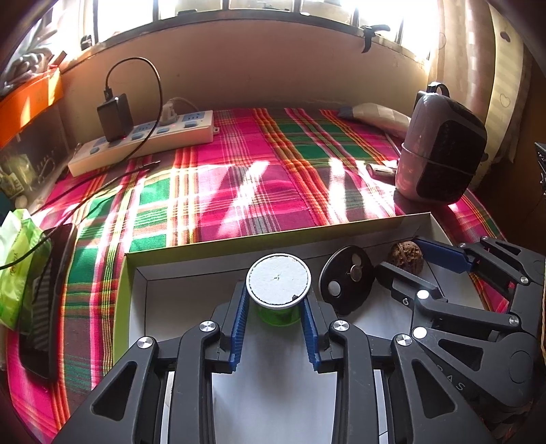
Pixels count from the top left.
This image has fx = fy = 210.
How wide is the white lid at (279, 278) from the gripper's point of view, in mm?
34 millimeters
